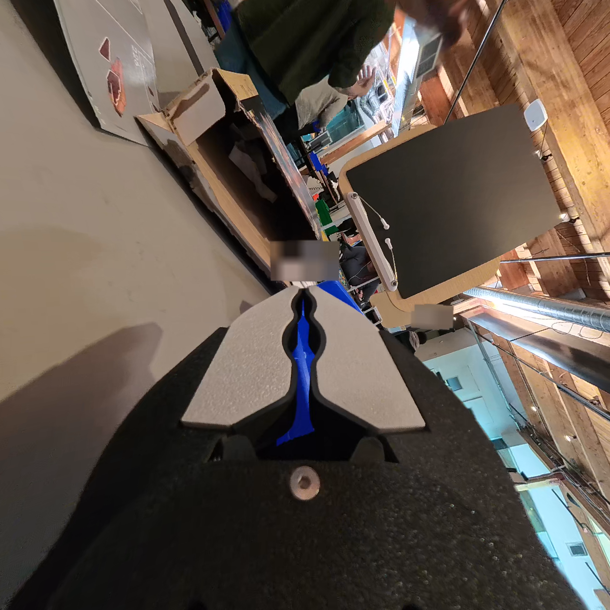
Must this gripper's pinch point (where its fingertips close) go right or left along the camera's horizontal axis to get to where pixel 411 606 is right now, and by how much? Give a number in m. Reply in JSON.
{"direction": "right", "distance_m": 0.016}

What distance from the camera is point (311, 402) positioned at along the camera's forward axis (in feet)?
0.26

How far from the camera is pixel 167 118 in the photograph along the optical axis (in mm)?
279

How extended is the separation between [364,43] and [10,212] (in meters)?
1.45

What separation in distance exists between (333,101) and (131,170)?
6.736 feet

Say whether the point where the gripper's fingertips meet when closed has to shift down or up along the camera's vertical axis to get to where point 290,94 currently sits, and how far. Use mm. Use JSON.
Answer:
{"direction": "up", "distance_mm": 984}

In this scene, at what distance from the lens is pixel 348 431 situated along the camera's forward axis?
68mm

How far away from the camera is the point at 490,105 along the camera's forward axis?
368.5 cm

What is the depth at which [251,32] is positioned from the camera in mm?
1060

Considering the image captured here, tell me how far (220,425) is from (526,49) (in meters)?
4.19

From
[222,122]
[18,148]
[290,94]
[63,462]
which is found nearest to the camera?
[63,462]

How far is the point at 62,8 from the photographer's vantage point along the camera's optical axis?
168 mm

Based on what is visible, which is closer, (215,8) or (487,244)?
(487,244)

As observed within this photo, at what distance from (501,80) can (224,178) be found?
5.03m

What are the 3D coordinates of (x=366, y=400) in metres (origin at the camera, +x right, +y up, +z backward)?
(0.017, -0.026, -0.071)

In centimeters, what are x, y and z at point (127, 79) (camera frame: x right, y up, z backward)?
(-15.9, 20.3, -23.0)

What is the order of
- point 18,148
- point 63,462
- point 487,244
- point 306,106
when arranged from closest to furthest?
point 63,462, point 18,148, point 487,244, point 306,106

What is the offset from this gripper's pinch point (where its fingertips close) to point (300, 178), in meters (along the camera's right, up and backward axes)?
(-0.009, 0.268, -0.413)

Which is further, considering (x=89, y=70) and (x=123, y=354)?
(x=89, y=70)

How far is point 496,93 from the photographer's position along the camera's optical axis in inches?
143.41

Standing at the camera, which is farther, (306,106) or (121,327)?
(306,106)

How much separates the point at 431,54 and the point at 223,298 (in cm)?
499.0

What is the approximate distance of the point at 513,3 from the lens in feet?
8.25

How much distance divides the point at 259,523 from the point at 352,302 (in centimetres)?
26.1

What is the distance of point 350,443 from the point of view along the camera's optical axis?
70 millimetres

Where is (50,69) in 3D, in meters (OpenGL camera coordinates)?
(-0.172, 0.159, -0.173)

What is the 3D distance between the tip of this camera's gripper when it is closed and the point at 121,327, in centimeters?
10.5
